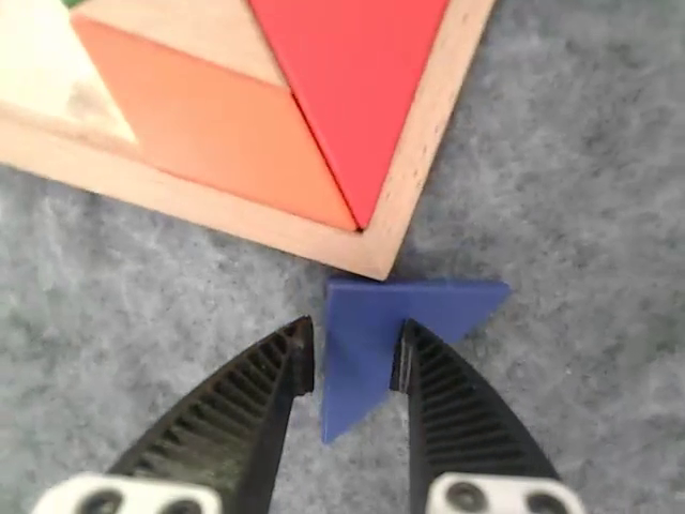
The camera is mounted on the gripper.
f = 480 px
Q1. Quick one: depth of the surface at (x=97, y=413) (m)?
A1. About 0.140 m.

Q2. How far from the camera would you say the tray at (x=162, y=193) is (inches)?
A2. About 4.6 in.

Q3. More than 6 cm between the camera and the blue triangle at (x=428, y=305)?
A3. Yes.

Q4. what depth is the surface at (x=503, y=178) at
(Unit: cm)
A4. About 12.4 cm.

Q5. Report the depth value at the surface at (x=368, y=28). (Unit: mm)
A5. About 105 mm.

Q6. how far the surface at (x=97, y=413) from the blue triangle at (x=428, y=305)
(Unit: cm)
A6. About 9.9 cm.

